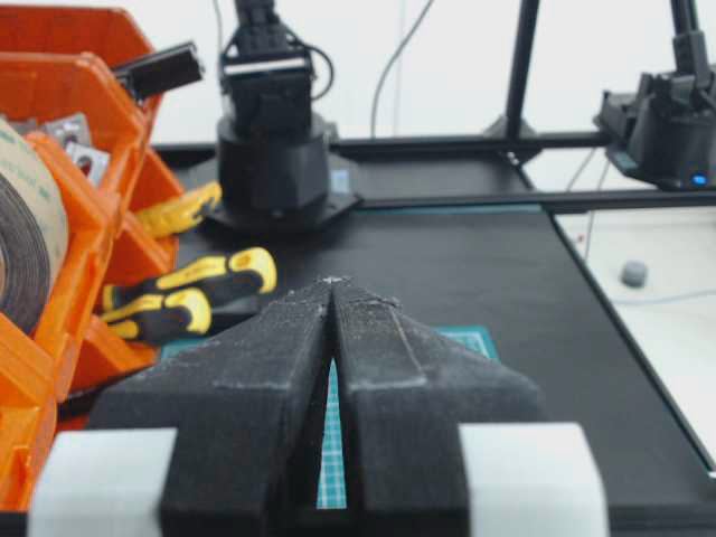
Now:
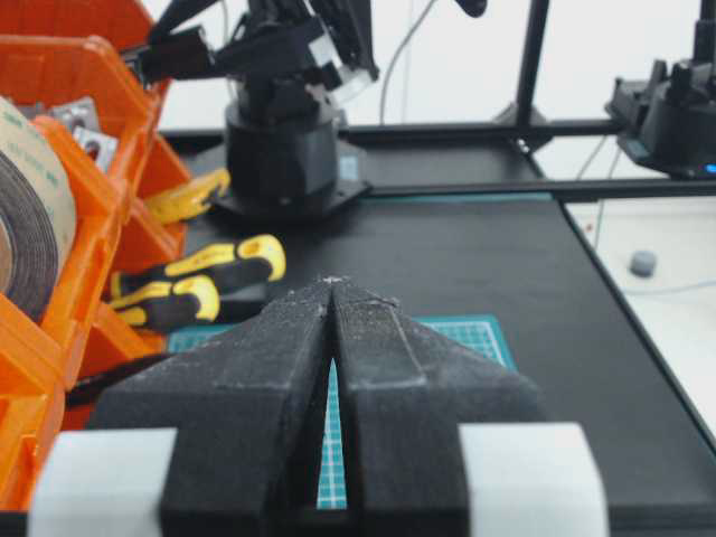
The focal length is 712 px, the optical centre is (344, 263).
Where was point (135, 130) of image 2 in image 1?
[127, 145]
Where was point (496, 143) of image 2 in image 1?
[486, 156]
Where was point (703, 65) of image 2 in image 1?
[684, 77]
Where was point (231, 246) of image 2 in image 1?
[222, 259]
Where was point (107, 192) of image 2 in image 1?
[99, 207]
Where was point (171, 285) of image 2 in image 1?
[163, 298]
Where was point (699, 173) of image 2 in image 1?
[687, 185]
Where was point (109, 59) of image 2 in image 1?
[101, 76]
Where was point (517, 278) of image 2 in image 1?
[507, 288]
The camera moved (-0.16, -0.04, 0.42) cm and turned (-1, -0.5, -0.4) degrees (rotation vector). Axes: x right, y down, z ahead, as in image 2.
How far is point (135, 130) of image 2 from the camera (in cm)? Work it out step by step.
In image 1: (127, 145)
Lens distortion: small
With the camera's turn undone = (127, 145) rotated by (1, 0.5, 0.4) degrees = (134, 131)
Parallax in x = 134 - 135 = -1 px, too small to triangulate
Depth ≈ 36.4 cm
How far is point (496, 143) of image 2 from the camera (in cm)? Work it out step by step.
In image 1: (486, 156)
Lens distortion: small
With the camera's turn undone = (486, 156) rotated by (1, 0.5, 0.4) degrees = (494, 144)
Parallax in x = 494 - 496 = -2 px, too small to triangulate
Depth ≈ 92.9 cm
